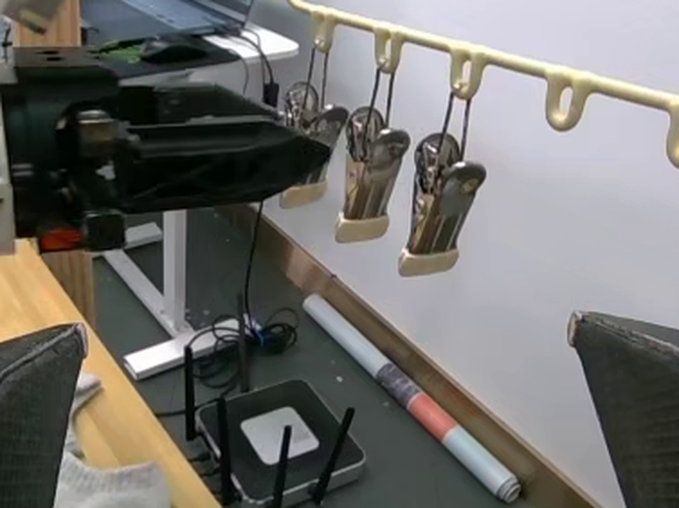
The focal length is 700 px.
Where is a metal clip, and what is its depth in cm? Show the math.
Pixel: (445, 184)
Opposite edges: (415, 184), (475, 193)
Apparent size = √((475 − 415)² + (193 − 184)²) = 61 px
Physical size ≈ 2.3 cm
Distance = focal length × physical size / apparent size = 700 × 2.3 / 61 = 26.4 cm
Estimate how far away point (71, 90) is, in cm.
22.6
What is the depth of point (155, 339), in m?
1.460
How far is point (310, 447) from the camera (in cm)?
118.2
